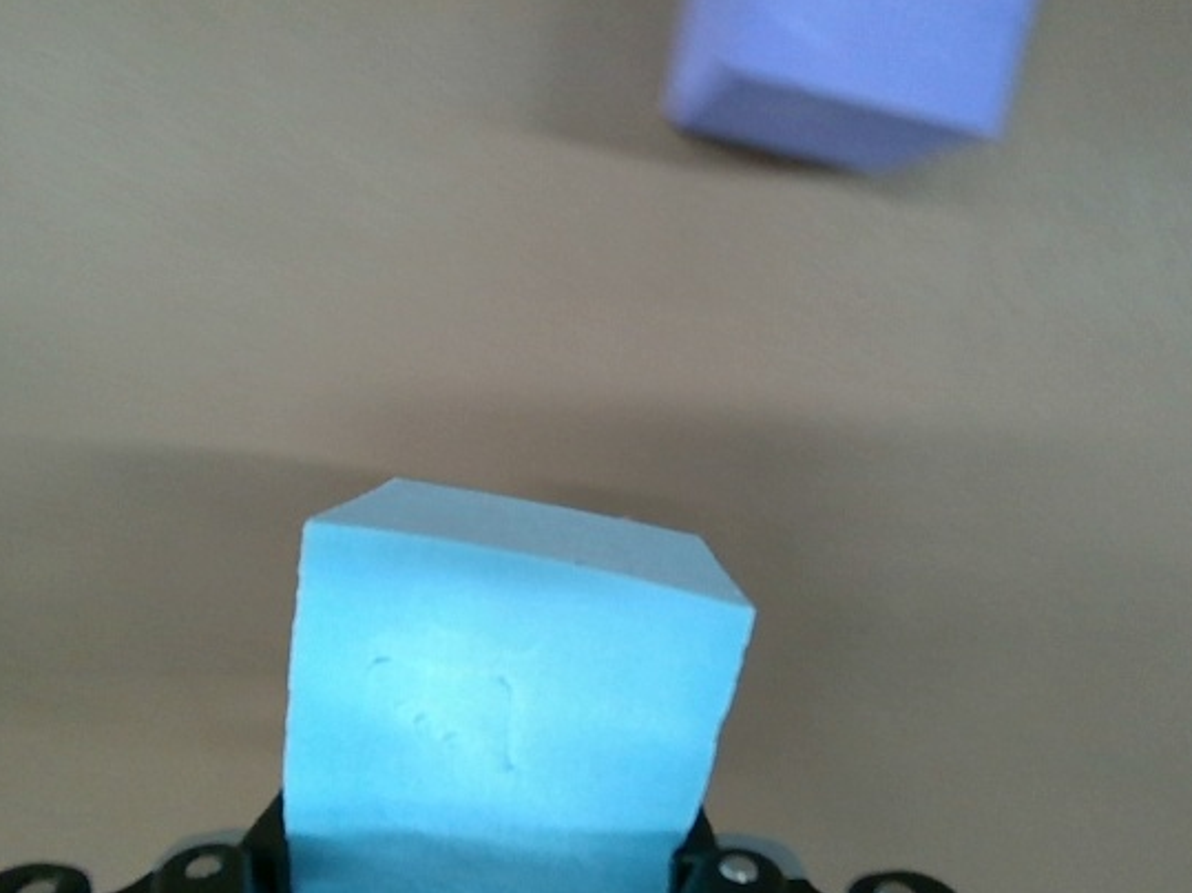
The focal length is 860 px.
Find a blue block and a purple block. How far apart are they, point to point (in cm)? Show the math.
Blue block: pixel (516, 670), depth: about 11.7 cm
Purple block: pixel (845, 54), depth: about 17.2 cm
Difference in the image plane: about 12.9 cm
Depth difference = 17.2 - 11.7 = 5.5 cm
Total distance = sqrt(difference in the image plane^2 + depth difference^2) = sqrt(12.9^2 + 5.5^2) = 14.0 cm
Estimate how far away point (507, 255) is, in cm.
23.5
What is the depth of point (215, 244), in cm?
22.8
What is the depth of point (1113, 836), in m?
0.296
